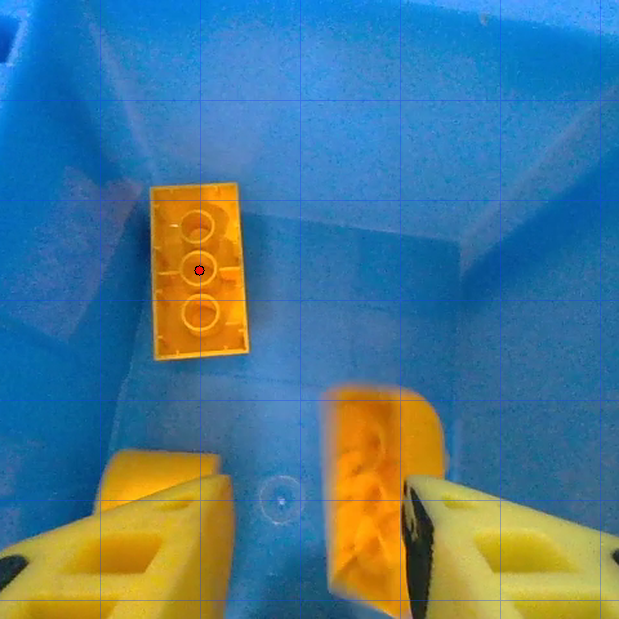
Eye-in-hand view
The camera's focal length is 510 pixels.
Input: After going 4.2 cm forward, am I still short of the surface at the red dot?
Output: yep
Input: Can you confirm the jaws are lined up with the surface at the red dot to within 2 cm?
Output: nope
